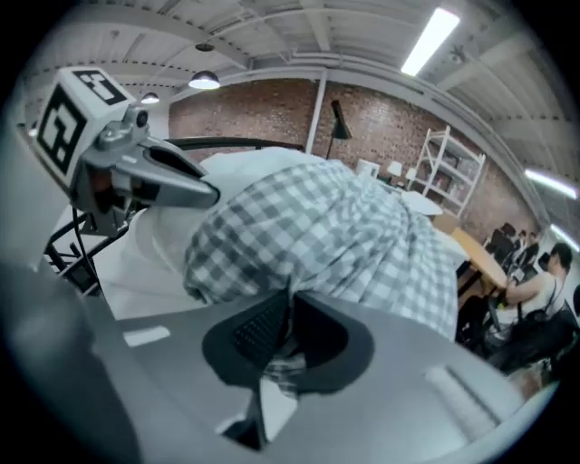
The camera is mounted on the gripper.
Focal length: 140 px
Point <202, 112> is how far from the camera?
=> 2.99m
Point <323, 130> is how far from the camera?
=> 2.34m
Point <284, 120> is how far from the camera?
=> 2.50m
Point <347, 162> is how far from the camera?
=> 2.46m
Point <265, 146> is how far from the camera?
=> 1.47m
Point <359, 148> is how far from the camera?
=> 2.26m
